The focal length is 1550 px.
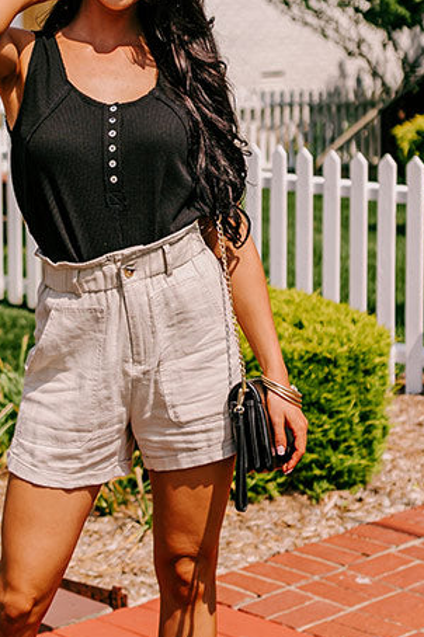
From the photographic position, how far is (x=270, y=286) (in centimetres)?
737

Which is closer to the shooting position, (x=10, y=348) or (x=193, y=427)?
(x=193, y=427)

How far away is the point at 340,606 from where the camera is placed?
4917 mm

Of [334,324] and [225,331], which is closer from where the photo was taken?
[225,331]

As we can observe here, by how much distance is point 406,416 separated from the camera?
7.31 meters

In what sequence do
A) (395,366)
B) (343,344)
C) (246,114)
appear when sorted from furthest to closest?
1. (246,114)
2. (395,366)
3. (343,344)

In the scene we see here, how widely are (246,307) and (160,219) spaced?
312mm

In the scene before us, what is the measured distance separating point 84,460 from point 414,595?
87.2 inches

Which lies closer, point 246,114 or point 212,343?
point 212,343

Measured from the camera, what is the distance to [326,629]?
4.72 m

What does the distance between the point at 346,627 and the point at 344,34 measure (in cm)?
1584

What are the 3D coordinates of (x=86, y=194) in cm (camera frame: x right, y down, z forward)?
(-24, -24, 301)

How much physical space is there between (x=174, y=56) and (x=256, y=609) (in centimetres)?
229

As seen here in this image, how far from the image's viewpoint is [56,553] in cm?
310

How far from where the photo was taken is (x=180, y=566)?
319 cm

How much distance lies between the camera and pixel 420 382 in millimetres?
7814

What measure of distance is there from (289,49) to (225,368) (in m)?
16.9

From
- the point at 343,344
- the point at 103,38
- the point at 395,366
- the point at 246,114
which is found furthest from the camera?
the point at 246,114

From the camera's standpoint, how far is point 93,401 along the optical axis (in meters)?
3.07

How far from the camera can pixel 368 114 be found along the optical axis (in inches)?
728

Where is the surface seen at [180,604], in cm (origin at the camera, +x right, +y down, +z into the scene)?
(-7, 60, 323)

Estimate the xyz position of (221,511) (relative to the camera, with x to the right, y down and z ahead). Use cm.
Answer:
(2, 40, 318)

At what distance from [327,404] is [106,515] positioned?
3.16 feet
